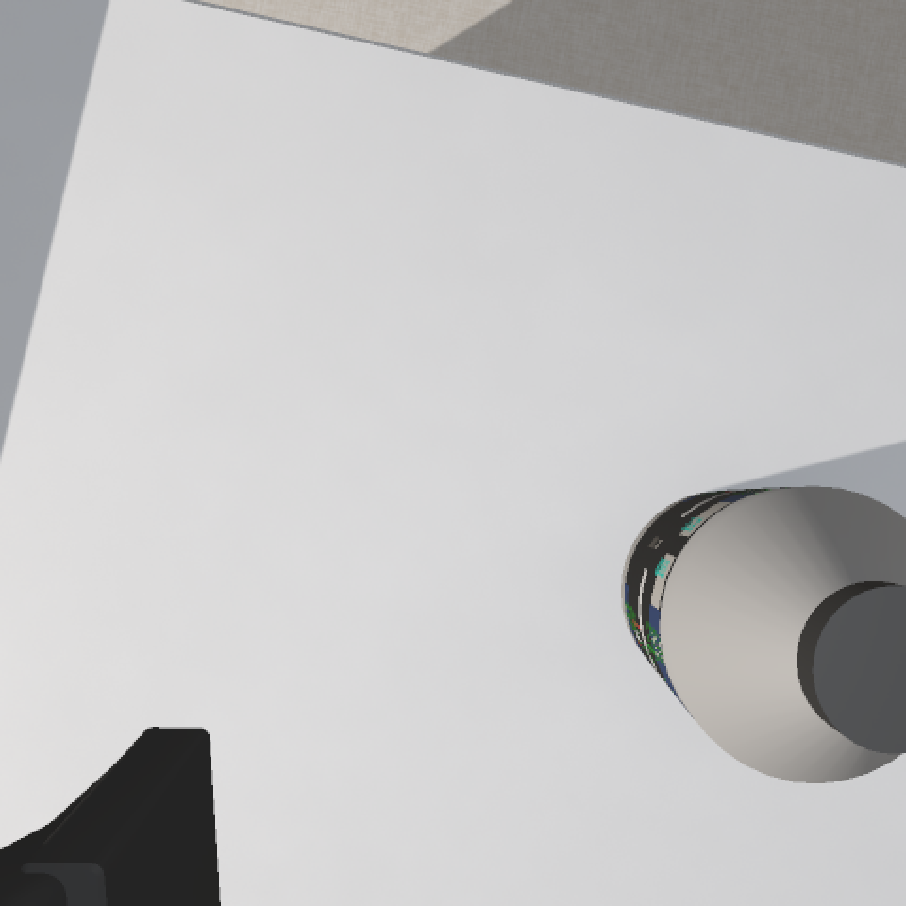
Operator: Could you tell me the side and height adjustment to line the gripper up with the spot at pixel 233,119?
Robot: Left 126 mm and up 103 mm.
Operator: vertical offset of the spot at pixel 227,304 from the tool axis in the gripper's own frame?
Robot: Up 43 mm.
Operator: Can you confirm the bottle at 771,627 lies to the right of the end effector?
Robot: Yes.
Operator: Does aligning the hand with the spot at pixel 227,304 involve moving right?
Robot: No.
Operator: how far forward along the gripper's pointing direction is the bottle at 771,627 relative to the finger tips
Robot: 98 mm.
